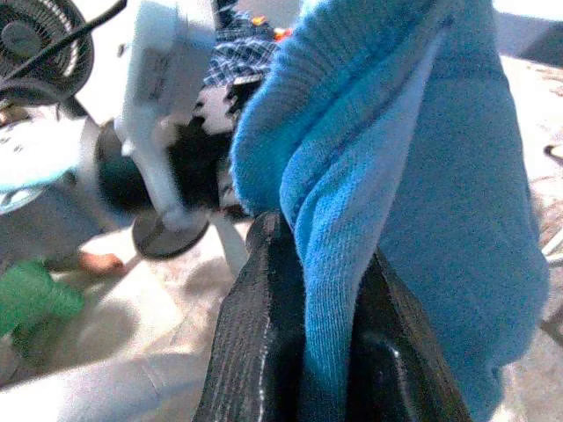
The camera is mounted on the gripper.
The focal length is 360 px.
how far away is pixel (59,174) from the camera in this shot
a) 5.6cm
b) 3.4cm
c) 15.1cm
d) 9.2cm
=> c) 15.1cm
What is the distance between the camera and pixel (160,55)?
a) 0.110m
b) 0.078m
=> a) 0.110m
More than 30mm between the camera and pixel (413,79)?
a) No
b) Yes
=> b) Yes
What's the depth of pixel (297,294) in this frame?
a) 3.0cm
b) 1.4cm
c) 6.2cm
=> c) 6.2cm
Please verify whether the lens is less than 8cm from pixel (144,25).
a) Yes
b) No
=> b) No
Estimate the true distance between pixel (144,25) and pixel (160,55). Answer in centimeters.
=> 1.0cm
